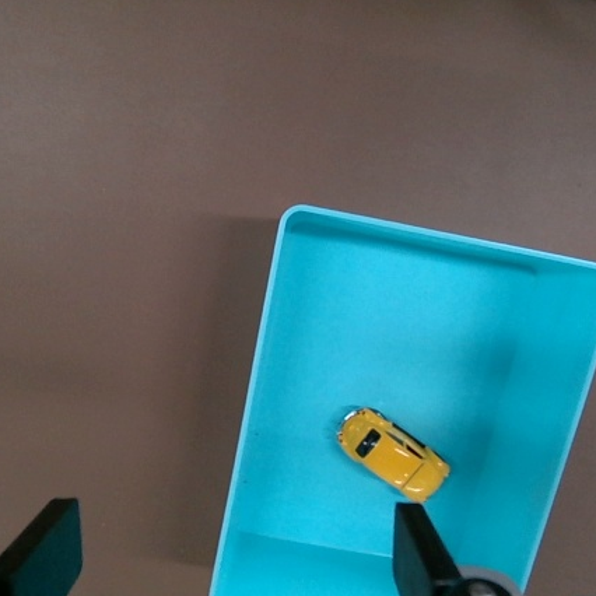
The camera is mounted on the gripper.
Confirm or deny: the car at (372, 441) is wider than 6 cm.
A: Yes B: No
B
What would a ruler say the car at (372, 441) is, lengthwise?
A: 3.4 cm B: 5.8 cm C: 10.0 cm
C
